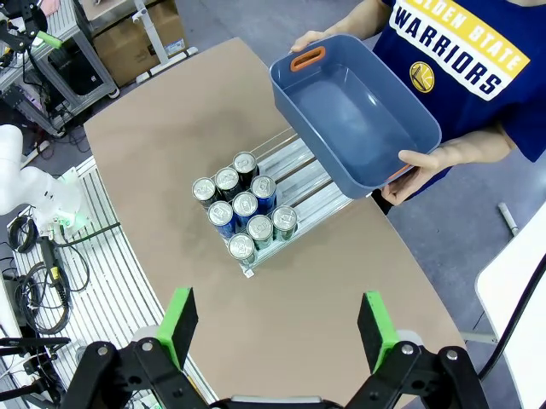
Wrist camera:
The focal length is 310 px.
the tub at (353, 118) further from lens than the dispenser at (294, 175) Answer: nope
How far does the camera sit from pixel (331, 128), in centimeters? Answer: Somewhere near 56.0 centimeters.
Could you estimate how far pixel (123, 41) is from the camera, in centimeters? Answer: It's 157.5 centimeters away.
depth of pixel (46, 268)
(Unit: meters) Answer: It's roughly 0.810 meters from the lens.
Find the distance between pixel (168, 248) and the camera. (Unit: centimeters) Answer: About 74.2 centimeters from the camera.
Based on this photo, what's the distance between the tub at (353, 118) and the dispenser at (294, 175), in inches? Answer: It's about 10.0 inches.
